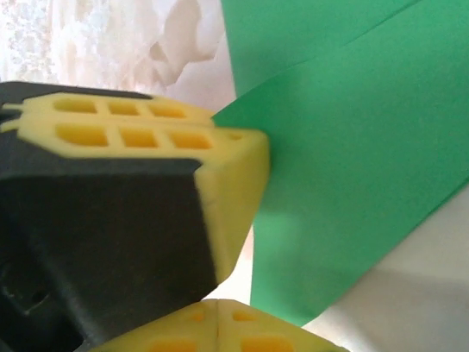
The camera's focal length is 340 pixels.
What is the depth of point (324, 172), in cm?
8.7
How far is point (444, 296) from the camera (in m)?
0.069
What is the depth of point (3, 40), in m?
0.443
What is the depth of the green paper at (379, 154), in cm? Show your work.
Physical span ≈ 4.4 cm
Endpoints: (326, 54), (416, 225)
Apparent span = √((416 - 326)² + (225 - 54)²) = 193 px
Distance = focal length · physical span / apparent span = 340 · 4.4 / 193 = 7.8 cm
